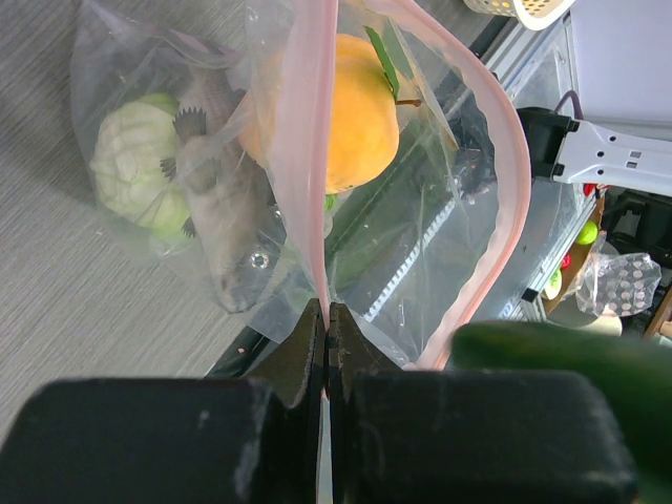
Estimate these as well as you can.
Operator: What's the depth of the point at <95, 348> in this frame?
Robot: 340 millimetres.
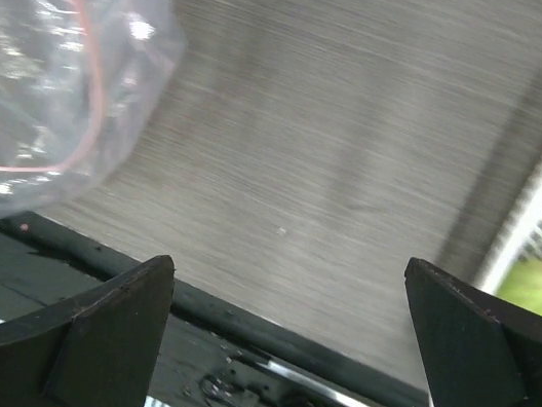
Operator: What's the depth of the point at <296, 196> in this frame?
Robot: 399 millimetres.
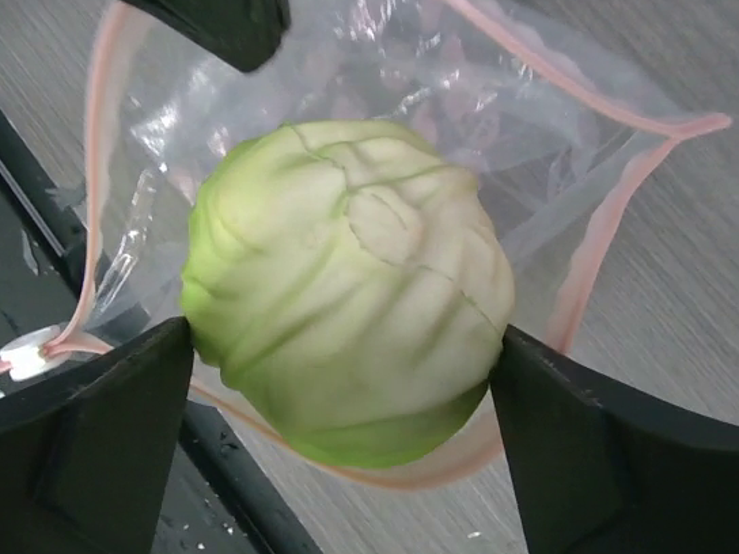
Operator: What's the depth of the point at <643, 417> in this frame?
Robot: 83 millimetres.
